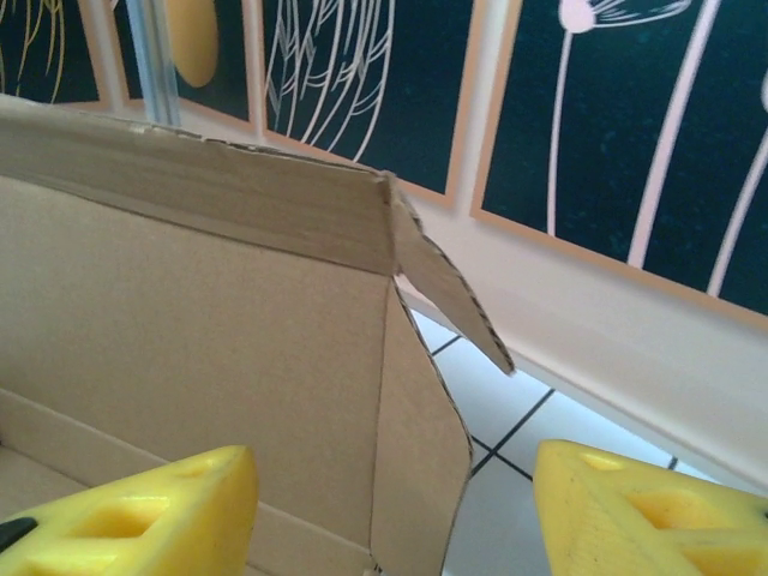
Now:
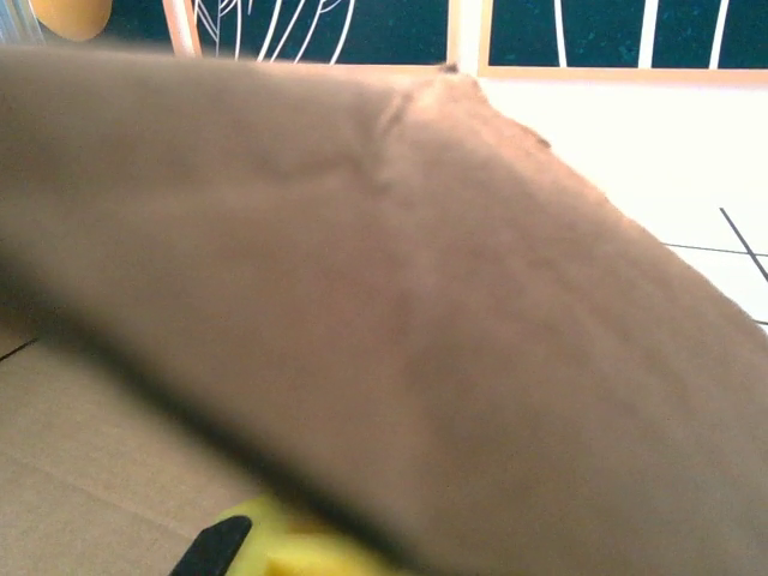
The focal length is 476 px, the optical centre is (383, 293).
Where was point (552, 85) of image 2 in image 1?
[537, 249]
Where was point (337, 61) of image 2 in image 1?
[358, 161]
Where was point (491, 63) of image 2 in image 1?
[484, 206]
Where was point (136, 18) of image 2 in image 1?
[229, 80]
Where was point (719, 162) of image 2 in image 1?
[705, 400]
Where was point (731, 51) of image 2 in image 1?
[736, 282]
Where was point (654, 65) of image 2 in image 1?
[646, 267]
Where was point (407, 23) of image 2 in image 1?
[417, 145]
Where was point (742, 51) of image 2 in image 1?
[749, 287]
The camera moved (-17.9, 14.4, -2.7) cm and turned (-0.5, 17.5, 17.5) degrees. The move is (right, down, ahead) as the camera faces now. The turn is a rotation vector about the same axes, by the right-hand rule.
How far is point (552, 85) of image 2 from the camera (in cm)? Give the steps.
In image 1: (537, 249)
Lens distortion: small
Without the rotation = (537, 249) rotated by (0.5, -17.5, -17.5) degrees = (369, 226)
Parallax in x = 369 − 552 = -183 px
Pixels from centre = 369 − 383 = -14 px
Depth = (focal length × move right − pixels from centre × move ahead) ÷ parallax = (476 × (-17.9) − (-14) × (-2.7)) ÷ (-183) = (-8520.4 − 37.8) ÷ (-183) = -8558.2 ÷ (-183) = 46.8 cm
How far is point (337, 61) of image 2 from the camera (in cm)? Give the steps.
In image 1: (358, 161)
Lens distortion: small
Without the rotation = (358, 161) rotated by (0.5, -17.5, -17.5) degrees = (163, 184)
Parallax in x = 163 − 337 = -174 px
Pixels from centre = 163 − 383 = -220 px
Depth = (focal length × move right − pixels from centre × move ahead) ÷ parallax = (476 × (-17.9) − (-220) × (-2.7)) ÷ (-174) = (-8520.4 − 594) ÷ (-174) = -9114.4 ÷ (-174) = 52.4 cm
